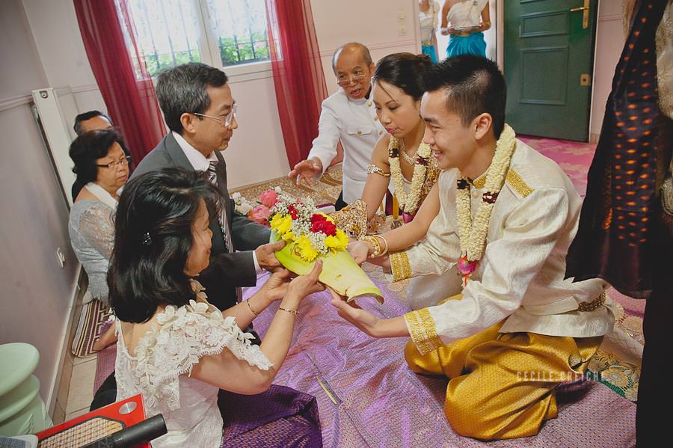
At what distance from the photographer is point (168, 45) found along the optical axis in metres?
5.89

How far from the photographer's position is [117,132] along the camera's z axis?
3613 mm

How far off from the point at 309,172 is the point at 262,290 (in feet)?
4.63

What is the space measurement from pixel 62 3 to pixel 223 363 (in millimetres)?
5513

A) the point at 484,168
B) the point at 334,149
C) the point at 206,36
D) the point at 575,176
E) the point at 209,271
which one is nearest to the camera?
the point at 484,168

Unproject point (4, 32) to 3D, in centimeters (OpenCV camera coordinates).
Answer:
(-288, -166, 400)

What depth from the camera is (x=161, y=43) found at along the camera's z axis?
584cm

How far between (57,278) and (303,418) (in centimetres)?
257

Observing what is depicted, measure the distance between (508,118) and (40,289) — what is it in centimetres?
676

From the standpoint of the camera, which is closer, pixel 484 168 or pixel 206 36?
pixel 484 168

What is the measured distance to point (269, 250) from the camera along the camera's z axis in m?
2.30

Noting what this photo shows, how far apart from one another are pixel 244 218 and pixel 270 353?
1635 mm

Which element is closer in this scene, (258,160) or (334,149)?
(334,149)

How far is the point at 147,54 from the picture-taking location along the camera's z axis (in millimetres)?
5781

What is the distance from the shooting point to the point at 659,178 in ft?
4.44

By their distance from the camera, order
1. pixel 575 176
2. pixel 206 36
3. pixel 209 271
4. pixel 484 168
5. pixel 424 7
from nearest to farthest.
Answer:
1. pixel 484 168
2. pixel 209 271
3. pixel 575 176
4. pixel 206 36
5. pixel 424 7

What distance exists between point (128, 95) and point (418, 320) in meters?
5.18

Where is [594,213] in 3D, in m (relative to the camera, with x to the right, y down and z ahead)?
(0.83, -0.03, 1.47)

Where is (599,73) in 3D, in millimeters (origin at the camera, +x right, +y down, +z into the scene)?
(3392, -1940, 5949)

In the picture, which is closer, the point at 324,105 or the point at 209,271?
the point at 209,271

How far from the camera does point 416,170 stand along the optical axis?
107 inches

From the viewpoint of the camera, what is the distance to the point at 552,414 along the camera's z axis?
200 cm

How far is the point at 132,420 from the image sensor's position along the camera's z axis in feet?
3.59
